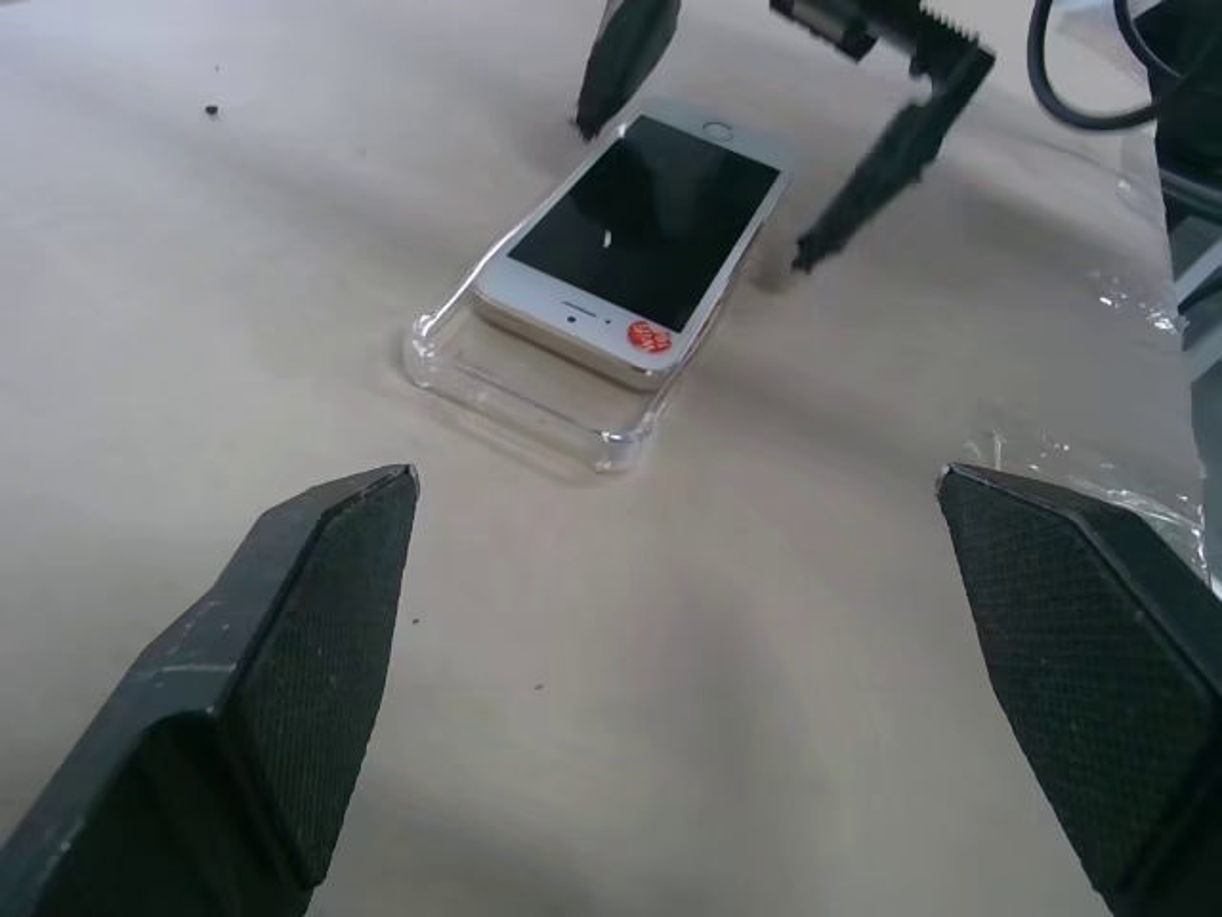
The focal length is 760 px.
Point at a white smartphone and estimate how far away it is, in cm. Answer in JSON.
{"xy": [617, 272], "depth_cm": 20.0}
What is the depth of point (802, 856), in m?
0.122
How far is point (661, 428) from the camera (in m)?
0.181
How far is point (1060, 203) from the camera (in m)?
0.325
